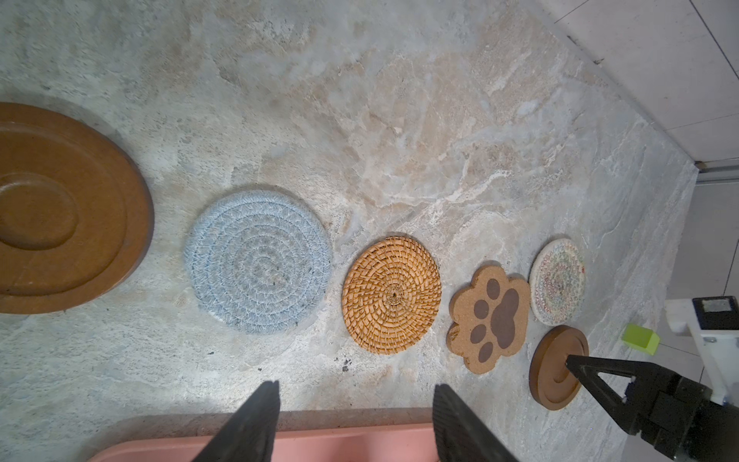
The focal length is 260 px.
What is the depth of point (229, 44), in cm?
18.0
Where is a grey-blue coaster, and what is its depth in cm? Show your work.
Location: (257, 260)
Opposite edges: (188, 236), (326, 284)
Apparent size = sqrt((326 - 188)**2 + (284 - 236)**2) = 146 px
Actual size ~ 10.5 cm
Distance from the camera = focal length * actual size / apparent size = 260 * 10.5 / 146 = 18.7 cm
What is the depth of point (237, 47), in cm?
18.2
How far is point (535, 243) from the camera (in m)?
0.316
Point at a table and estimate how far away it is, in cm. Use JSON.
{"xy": [360, 120], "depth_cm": 22.0}
